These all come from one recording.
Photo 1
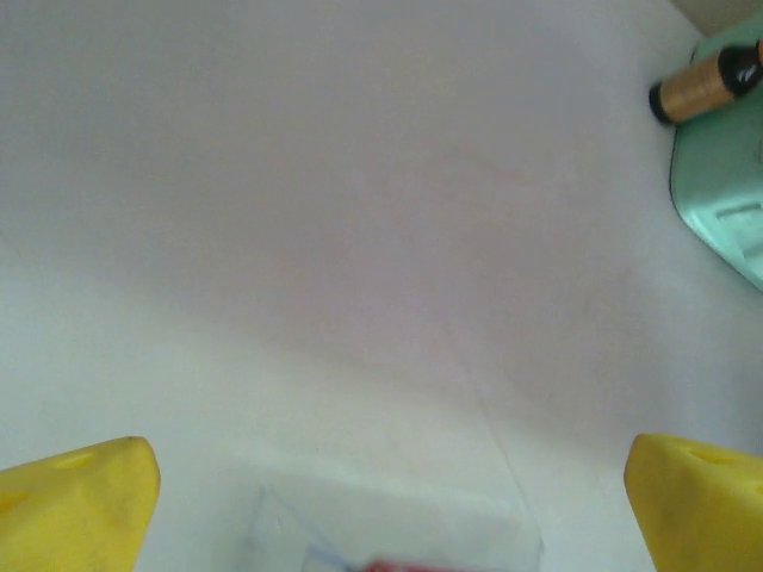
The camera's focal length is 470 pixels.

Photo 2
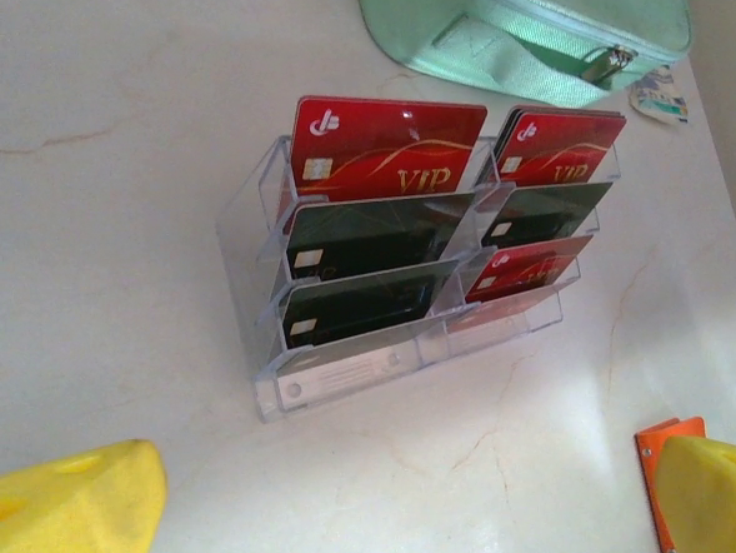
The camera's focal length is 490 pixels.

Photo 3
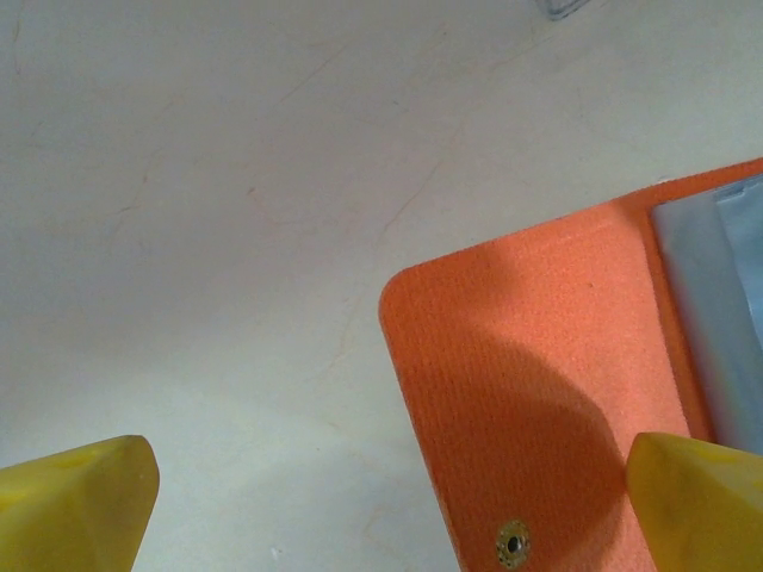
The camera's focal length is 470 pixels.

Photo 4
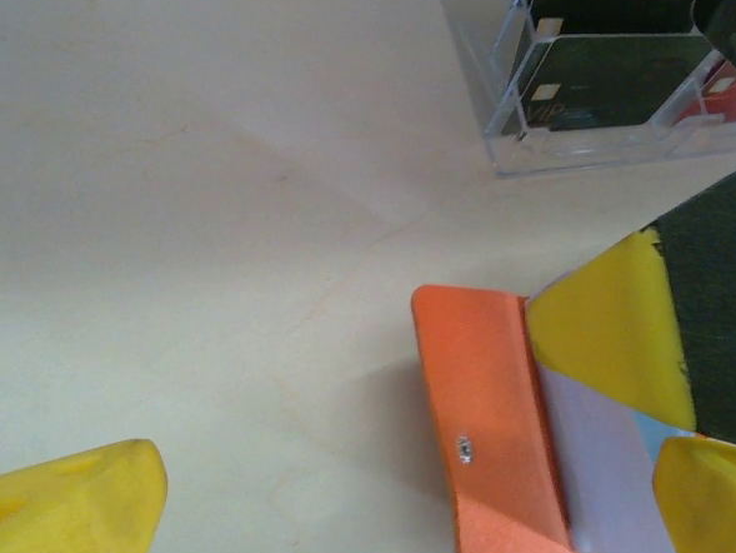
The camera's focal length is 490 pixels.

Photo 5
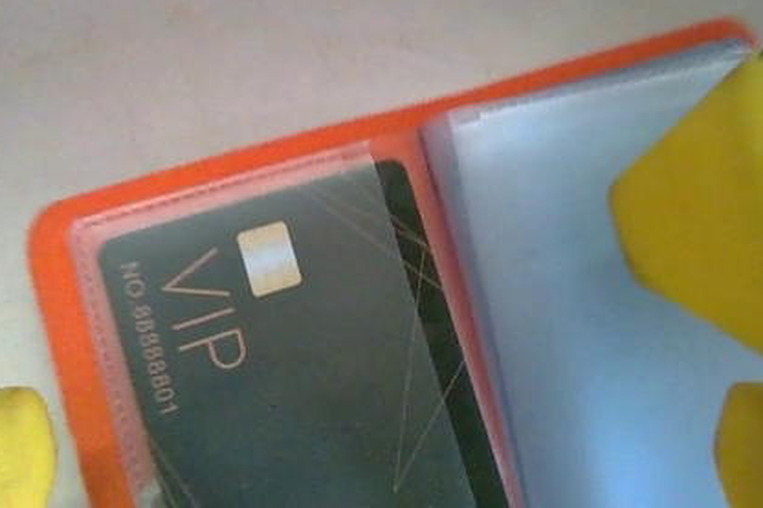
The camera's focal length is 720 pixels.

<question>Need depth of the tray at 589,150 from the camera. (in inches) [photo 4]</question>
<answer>The camera is 9.5 in from the tray at 589,150.</answer>
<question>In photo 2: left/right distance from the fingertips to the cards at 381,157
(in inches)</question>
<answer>Should be 0.4 in to the left.</answer>
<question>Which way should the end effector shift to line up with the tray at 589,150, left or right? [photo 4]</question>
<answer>Looks like right.</answer>
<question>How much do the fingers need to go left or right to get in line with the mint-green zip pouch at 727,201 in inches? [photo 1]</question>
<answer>Just about 11.5 in to the right.</answer>
